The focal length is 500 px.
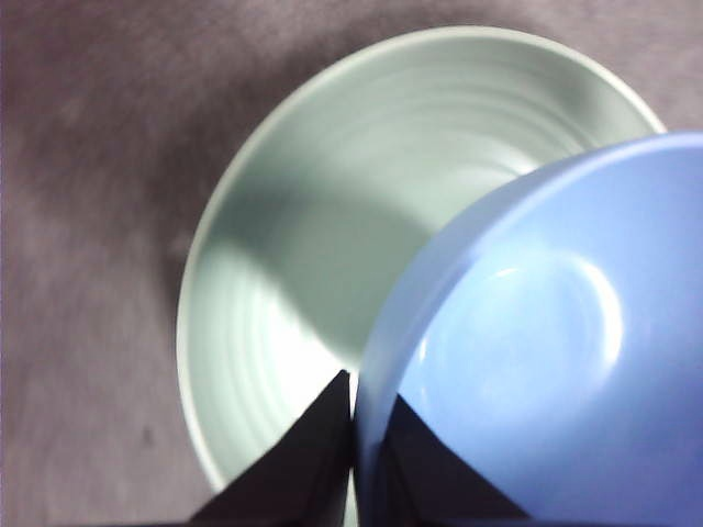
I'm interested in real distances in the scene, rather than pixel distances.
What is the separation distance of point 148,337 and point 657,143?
0.535 ft

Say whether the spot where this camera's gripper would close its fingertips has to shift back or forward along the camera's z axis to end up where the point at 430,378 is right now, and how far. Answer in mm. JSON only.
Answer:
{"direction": "forward", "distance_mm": 34}

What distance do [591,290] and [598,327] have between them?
0.044ft

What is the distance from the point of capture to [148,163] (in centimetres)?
17.0

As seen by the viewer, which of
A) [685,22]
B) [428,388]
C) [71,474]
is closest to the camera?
[428,388]

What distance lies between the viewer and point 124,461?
0.182 meters

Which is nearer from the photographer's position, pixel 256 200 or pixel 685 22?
pixel 256 200

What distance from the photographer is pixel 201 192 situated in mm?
176

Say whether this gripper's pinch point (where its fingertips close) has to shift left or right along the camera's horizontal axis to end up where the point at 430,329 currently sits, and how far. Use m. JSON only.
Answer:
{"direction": "right", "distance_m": 0.021}

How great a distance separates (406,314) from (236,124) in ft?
0.373

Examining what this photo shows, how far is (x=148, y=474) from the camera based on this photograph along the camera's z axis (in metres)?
0.185

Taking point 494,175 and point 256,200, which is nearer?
point 256,200

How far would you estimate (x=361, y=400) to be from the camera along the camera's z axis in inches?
3.95

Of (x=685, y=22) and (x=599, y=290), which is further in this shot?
(x=685, y=22)

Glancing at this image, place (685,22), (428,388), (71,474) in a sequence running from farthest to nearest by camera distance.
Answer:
(685,22) > (71,474) > (428,388)

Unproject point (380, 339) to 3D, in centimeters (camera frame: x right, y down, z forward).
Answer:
(0.4, 1.6, 10.3)

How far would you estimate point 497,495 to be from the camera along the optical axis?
0.071 metres

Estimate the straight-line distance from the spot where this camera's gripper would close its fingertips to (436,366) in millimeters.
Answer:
42

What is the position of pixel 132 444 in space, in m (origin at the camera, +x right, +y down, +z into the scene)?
(-0.082, 0.065, 0.182)

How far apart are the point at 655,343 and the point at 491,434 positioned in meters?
0.061

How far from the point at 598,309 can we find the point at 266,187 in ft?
0.386

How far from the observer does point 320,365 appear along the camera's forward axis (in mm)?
188

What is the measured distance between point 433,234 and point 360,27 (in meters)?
0.080

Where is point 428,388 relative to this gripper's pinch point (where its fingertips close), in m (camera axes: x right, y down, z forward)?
(0.021, 0.010, 0.035)

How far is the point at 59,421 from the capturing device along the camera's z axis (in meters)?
0.175

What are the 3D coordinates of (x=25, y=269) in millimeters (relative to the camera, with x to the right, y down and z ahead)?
(-111, 2, 166)

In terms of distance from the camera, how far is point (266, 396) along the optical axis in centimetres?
18.0
